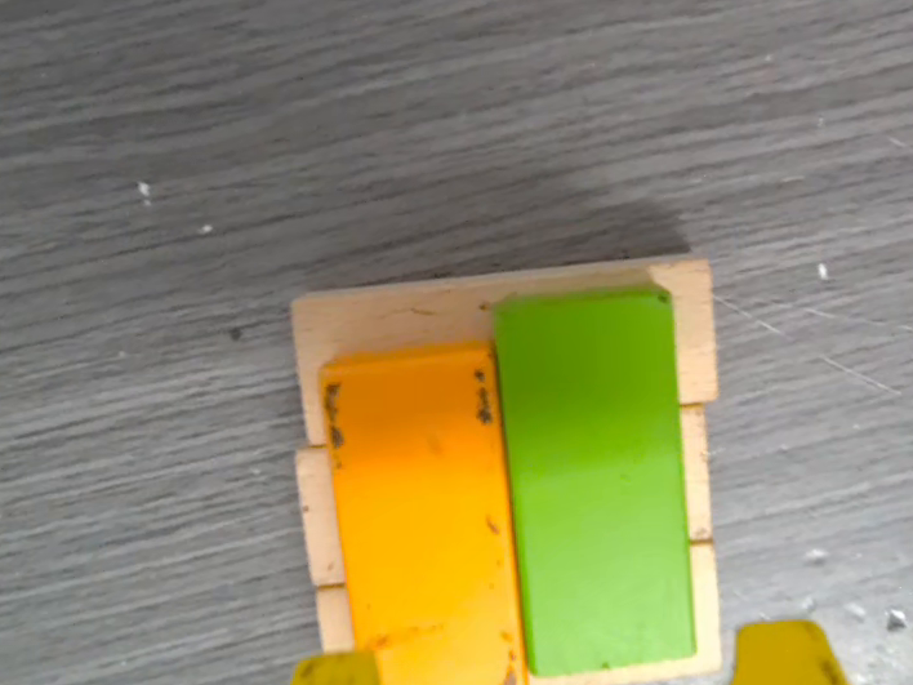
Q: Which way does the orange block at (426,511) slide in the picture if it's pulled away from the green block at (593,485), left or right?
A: Left
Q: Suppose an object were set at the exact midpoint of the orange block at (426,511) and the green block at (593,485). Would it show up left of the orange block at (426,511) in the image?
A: No
